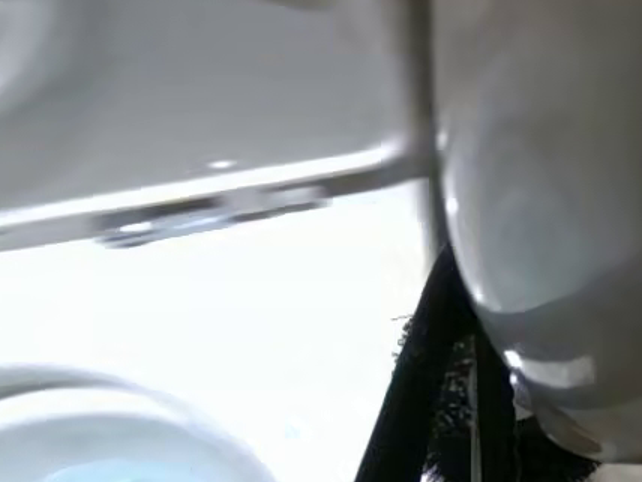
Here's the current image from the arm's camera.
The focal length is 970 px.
what's the real distance point (228, 436) to point (165, 188)
a. 0.149 m
b. 0.278 m
a
At what distance from the camera does point (165, 188) appear?
a. 0.043 m
b. 0.408 m
c. 0.091 m
d. 0.192 m
b
distance from camera to point (140, 80)?
a. 0.334 m
b. 0.630 m
c. 0.177 m
d. 0.093 m
a
